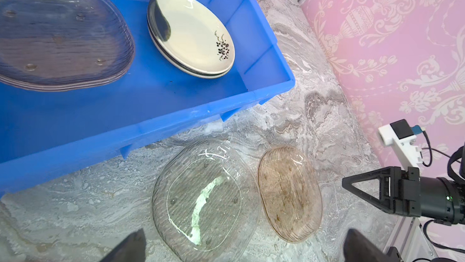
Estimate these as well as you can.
To line up with the plate at pixel column 191, row 33, the gripper must shift left.
Moving straight along its axis, the tool tip reaches the level of the plate at pixel column 191, row 33 after 12.7 inches.
Looking through the wrist camera, the vertical separation between the gripper's forward line and the plate at pixel column 191, row 33 is 1.9 inches up.
